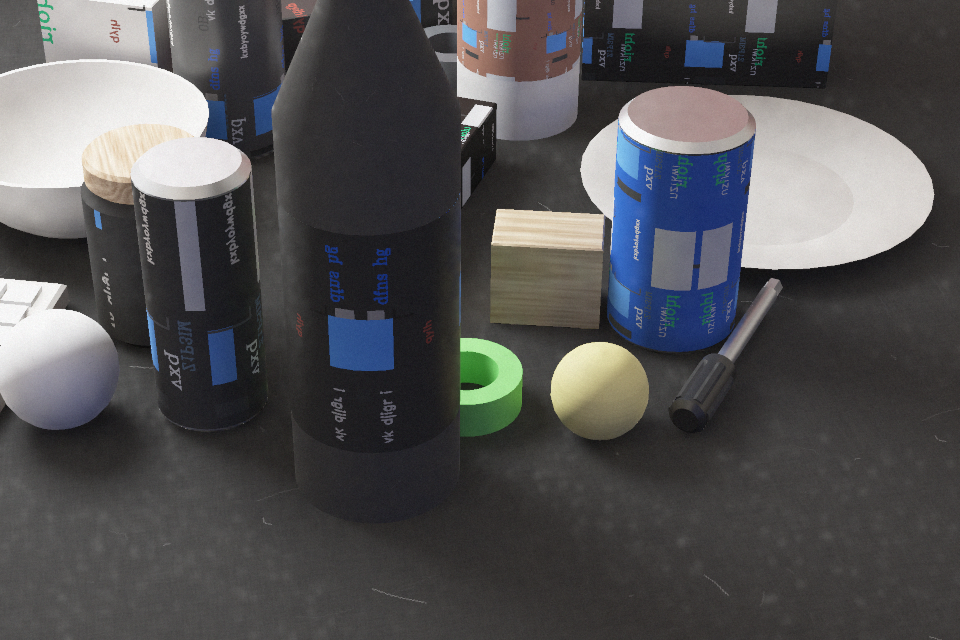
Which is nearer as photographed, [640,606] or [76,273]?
[640,606]

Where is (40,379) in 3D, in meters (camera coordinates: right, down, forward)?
(-0.200, 0.027, 0.792)

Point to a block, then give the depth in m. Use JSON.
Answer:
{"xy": [547, 268], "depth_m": 0.882}

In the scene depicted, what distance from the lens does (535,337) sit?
895 mm

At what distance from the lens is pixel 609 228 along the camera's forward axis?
984 mm

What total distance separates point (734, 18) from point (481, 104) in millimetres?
191

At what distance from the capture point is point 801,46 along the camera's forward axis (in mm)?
1114

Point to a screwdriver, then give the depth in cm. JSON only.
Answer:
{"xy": [719, 368], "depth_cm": 84.0}

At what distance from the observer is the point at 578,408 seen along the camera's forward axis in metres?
0.800

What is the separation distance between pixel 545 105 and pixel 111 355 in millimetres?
356

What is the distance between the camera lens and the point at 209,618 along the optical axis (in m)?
0.725

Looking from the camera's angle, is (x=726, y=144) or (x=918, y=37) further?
(x=918, y=37)

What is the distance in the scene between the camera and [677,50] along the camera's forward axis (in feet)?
3.675

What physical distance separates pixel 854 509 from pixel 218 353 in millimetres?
297

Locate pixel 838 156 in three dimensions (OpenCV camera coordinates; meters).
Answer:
(0.214, -0.097, 1.039)

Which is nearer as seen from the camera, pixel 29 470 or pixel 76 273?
pixel 29 470

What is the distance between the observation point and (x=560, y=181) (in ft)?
3.371

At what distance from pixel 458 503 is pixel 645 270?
15.7 cm

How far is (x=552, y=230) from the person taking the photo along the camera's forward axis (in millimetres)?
888
